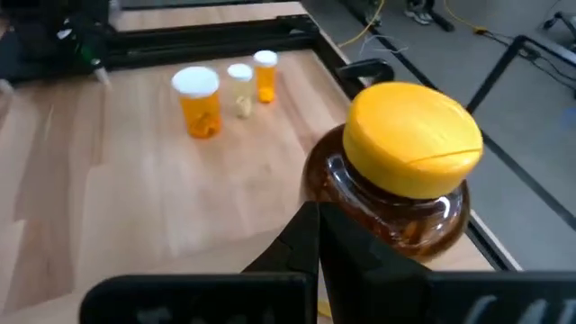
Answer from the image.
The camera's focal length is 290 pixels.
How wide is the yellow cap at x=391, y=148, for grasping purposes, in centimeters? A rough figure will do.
Approximately 5 centimeters.
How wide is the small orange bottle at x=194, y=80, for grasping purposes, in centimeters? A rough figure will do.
Approximately 4 centimeters.
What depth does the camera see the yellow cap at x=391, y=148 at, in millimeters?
Approximately 114 millimeters.
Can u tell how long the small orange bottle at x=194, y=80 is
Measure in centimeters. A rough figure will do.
Approximately 8 centimeters.
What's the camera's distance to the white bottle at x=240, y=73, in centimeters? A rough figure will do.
Approximately 32 centimeters.
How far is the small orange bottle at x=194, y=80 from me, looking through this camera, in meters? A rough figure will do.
Approximately 0.29 meters.
